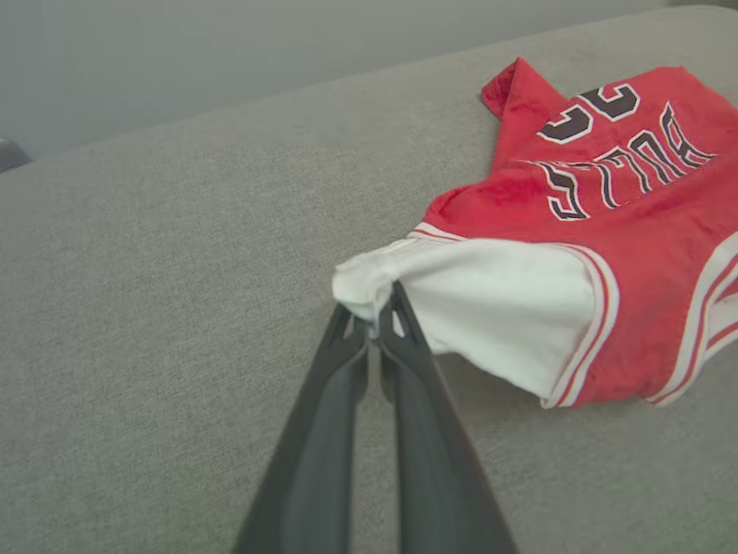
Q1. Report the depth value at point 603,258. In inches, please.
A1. 6.2 inches.

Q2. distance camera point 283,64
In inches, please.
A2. 20.6 inches.

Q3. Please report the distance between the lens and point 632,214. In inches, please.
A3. 9.4 inches.

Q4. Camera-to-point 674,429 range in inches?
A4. 8.6 inches.

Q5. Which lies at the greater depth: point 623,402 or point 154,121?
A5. Point 154,121.

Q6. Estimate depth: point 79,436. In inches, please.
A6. 7.8 inches.

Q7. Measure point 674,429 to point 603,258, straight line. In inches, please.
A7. 5.5 inches.

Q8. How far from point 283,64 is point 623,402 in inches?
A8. 22.0 inches.

